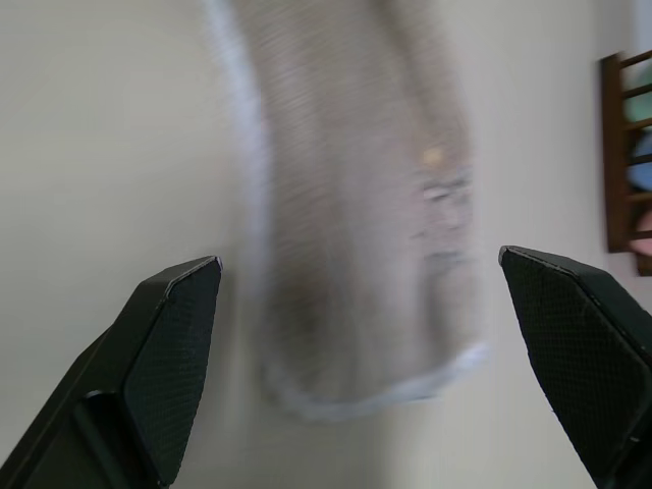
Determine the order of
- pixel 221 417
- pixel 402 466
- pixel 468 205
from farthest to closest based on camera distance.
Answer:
pixel 468 205, pixel 402 466, pixel 221 417

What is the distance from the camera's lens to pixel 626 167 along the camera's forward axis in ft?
1.26

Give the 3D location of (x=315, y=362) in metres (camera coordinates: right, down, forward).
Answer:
(-0.002, 0.037, 0.128)

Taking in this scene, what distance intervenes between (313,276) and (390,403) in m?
0.06

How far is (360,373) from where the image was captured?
14.0 cm

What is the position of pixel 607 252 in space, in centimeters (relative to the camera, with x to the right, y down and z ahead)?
(27.4, 0.7, 38.2)

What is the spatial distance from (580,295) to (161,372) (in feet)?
0.24

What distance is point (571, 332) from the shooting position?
7.3 cm

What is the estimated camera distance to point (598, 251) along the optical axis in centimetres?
36.2

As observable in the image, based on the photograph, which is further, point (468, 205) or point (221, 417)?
point (468, 205)

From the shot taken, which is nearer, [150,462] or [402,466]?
[150,462]

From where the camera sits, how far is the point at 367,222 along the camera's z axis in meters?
0.15

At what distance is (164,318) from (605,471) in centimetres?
7.7

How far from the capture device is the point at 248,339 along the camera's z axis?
0.11m

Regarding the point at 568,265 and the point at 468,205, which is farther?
the point at 468,205

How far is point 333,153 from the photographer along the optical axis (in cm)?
14.1

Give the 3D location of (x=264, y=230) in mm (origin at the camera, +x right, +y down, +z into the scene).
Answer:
(-17, -4, 120)

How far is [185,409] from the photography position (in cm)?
7.6

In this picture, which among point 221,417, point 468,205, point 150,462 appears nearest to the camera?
point 150,462

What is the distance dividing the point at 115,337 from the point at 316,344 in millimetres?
75

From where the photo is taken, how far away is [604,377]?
0.212 ft

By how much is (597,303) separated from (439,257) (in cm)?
11.5

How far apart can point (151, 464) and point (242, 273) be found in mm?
58
